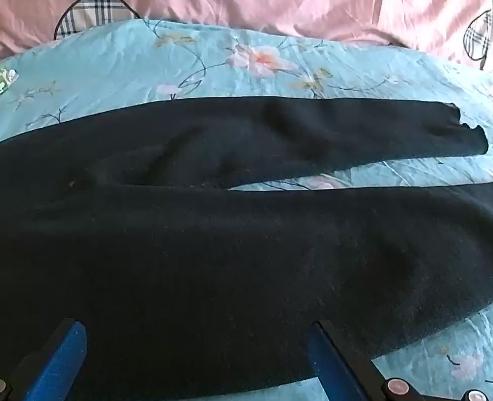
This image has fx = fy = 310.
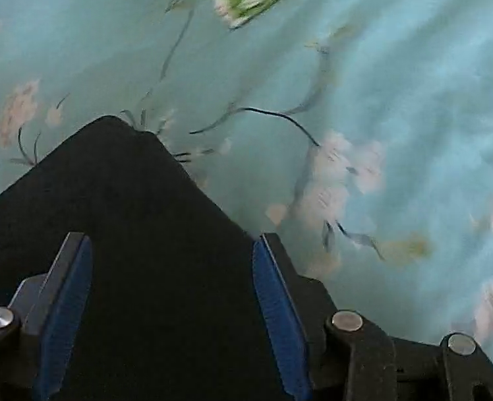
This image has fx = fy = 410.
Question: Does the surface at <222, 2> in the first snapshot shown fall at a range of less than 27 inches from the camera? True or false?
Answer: true

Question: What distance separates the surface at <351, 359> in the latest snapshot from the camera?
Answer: About 2.9 inches from the camera.

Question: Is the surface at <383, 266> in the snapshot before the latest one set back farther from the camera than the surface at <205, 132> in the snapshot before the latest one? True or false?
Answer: false

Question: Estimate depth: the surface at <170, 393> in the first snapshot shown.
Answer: Roughly 5.2 inches from the viewpoint.

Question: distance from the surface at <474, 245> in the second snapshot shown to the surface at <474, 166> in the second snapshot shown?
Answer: Roughly 1.6 inches.

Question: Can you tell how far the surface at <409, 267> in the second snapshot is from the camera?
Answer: That's 6.9 inches.

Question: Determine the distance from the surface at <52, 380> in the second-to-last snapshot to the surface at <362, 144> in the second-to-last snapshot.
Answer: It's about 12.5 inches.

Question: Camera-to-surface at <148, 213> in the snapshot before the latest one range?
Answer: That's 8.4 inches.

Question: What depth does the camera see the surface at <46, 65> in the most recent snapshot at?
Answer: It's 12.2 inches away.

